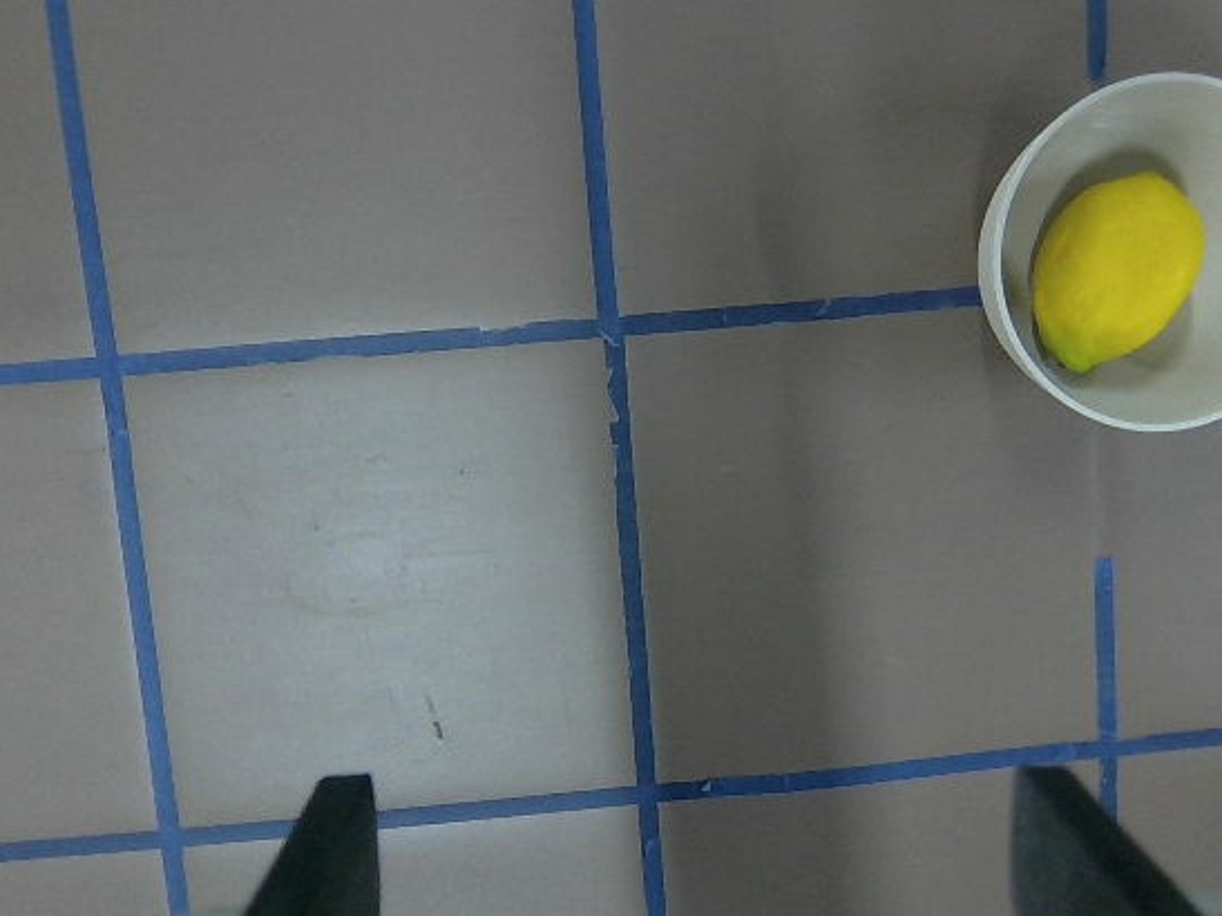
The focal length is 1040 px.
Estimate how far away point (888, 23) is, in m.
0.486
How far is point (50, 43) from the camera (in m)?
0.470
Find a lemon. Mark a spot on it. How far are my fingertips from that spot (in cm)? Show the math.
Where the fingertips would meet: at (687, 791), depth ≈ 16.0 cm
Lemon: at (1120, 258), depth ≈ 44.5 cm
Ahead = object depth - fingertip depth = 44.5 - 16.0 = 28.5 cm
Right of the fingertips ≈ 20.8 cm
Down from the fingertips ≈ -12.7 cm
Total distance = √(ahead² + right² + down²) = √(28.5² + 20.8² + (-12.7)²) = 37.5 cm
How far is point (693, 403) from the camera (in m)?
0.504
